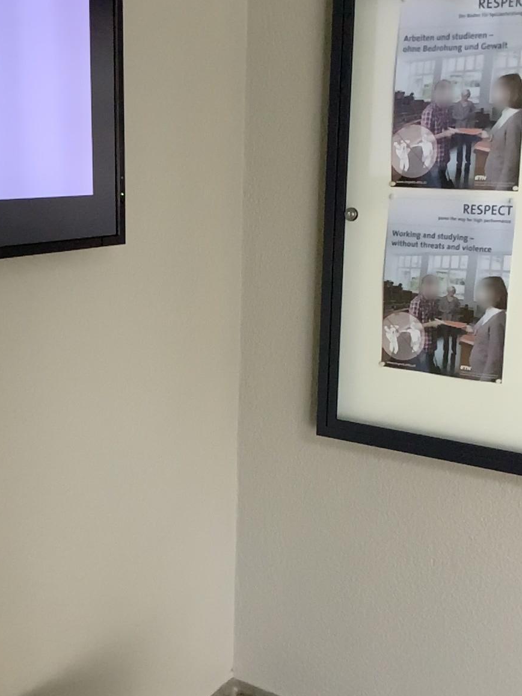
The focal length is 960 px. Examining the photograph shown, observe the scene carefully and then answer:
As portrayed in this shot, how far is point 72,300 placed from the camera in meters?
1.98

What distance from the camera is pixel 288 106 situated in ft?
7.74

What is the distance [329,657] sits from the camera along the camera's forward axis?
2.59m

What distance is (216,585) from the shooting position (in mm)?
2629

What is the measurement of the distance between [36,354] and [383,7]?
3.60 ft

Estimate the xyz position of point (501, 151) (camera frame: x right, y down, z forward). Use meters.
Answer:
(0.52, -0.43, 2.11)

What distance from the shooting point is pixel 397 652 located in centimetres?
247

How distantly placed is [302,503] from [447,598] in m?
0.44

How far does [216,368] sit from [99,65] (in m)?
0.89

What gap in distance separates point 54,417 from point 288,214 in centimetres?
82

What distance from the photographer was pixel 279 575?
2.63m

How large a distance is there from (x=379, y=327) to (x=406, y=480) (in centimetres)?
39

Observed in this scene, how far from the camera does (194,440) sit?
2459mm

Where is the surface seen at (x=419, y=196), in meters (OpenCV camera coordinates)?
(0.37, -0.35, 2.23)

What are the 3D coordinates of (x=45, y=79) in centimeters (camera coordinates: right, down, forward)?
(-39, -48, 172)

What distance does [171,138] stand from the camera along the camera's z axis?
221 cm

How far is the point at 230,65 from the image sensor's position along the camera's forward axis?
7.71 ft
